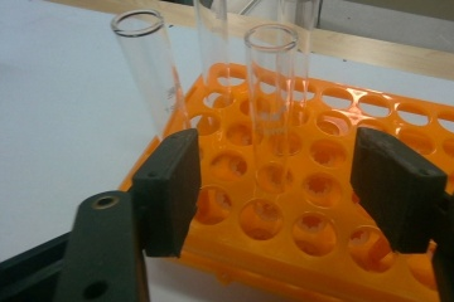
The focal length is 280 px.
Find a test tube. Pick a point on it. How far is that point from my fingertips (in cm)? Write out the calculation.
Where the fingertips would meet: at (278, 166), depth: about 11.2 cm
Test tube: at (138, 25), depth: about 8.3 cm
Ahead = object depth - fingertip depth = 8.3 - 11.2 = -2.9 cm
Right of the fingertips: about -4.5 cm
Down from the fingertips: about -4.5 cm
Total distance = sqrt(ahead^2 + right^2 + down^2) = sqrt((-2.9)^2 + (-4.5)^2 + (-4.5)^2) = 7.0 cm
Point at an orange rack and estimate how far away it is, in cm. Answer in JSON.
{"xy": [299, 244], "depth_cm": 11.0}
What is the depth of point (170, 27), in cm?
31.8
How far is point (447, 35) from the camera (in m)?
1.816
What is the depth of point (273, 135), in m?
0.102
